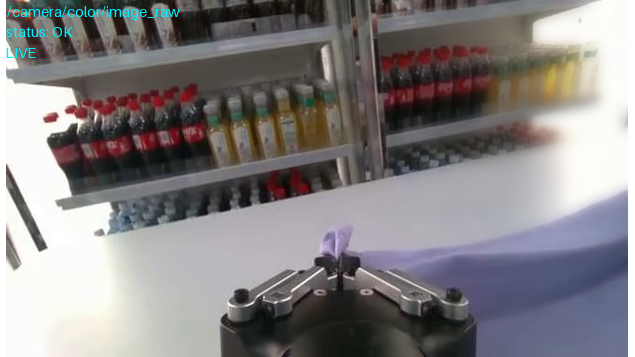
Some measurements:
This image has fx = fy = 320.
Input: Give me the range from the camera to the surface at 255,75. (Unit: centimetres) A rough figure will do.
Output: 126 centimetres
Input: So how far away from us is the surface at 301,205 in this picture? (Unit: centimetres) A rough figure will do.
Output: 48 centimetres
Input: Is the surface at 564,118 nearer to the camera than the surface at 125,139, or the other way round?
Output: the surface at 125,139
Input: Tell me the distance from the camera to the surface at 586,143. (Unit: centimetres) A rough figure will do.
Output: 57 centimetres
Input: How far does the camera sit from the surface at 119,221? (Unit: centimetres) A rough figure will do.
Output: 111 centimetres
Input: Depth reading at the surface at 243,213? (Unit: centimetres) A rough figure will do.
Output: 48 centimetres
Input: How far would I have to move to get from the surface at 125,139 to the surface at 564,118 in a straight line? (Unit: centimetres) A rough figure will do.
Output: 173 centimetres
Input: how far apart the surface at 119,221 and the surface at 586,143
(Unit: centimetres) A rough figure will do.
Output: 132 centimetres
